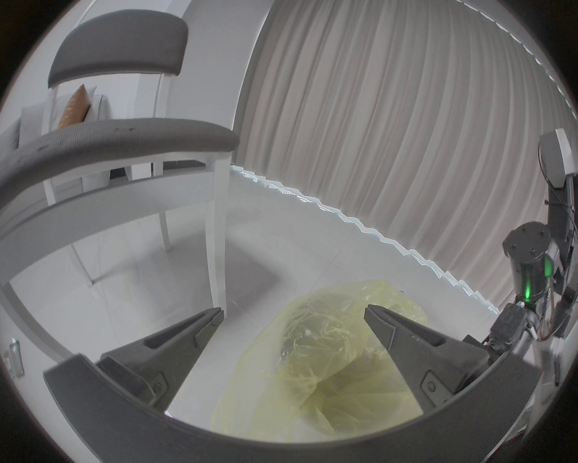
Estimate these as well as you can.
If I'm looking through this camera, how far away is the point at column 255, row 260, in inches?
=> approximately 24.5 in
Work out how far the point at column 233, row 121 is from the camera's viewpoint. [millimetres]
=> approximately 1634 mm
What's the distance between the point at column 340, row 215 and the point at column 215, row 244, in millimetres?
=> approximately 1244 mm
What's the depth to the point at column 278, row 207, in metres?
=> approximately 1.144 m
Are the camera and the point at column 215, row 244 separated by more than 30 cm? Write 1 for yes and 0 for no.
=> 0
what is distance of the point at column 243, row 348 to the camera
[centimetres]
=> approximately 33.1 cm
